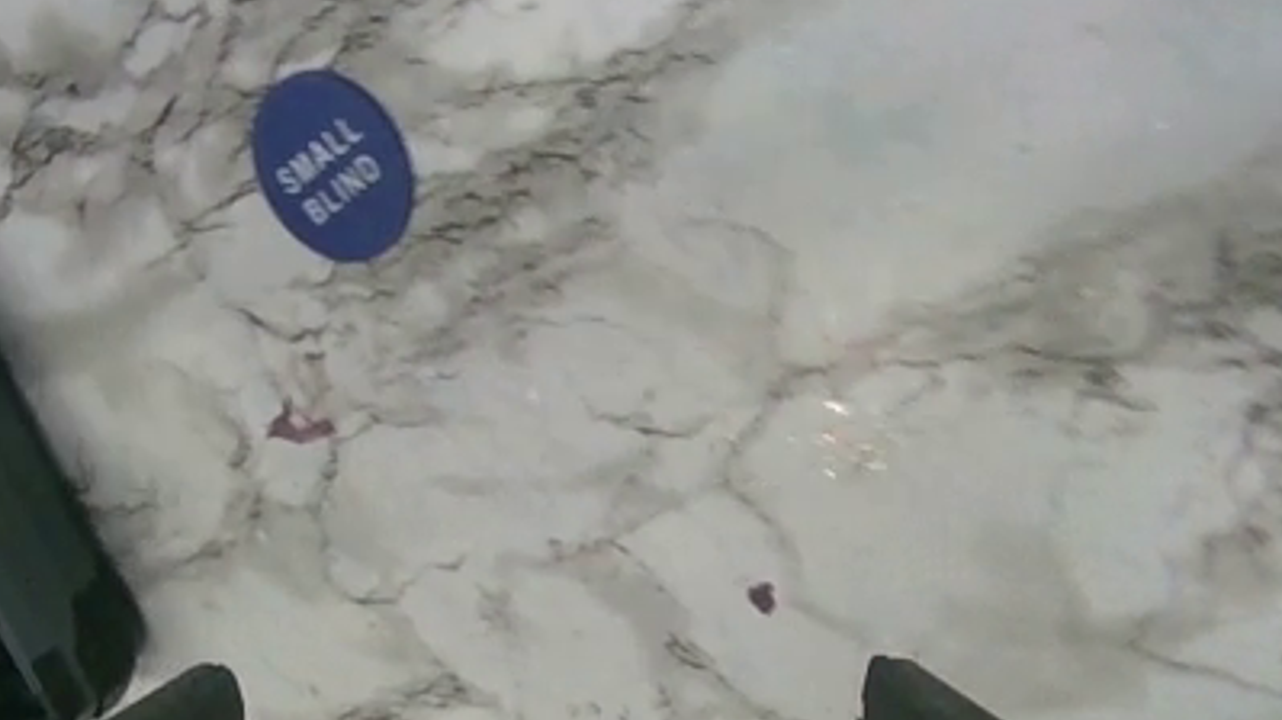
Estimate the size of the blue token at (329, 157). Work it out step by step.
Physical size ≈ 4.7 cm
Opposite edges: (290, 79), (377, 254)
Apparent size = sqrt((377 - 290)^2 + (254 - 79)^2) = 195 px
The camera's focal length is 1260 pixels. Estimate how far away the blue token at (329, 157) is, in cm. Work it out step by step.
Depth = focal length * physical size / apparent size = 1260 * 4.7 / 195 = 30.4 cm
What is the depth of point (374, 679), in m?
0.421
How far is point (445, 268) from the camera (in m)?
0.318
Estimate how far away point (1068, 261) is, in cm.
24.7
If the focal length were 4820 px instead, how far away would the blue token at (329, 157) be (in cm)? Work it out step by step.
Depth = focal length * physical size / apparent size = 4820 * 4.7 / 195 = 116.2 cm
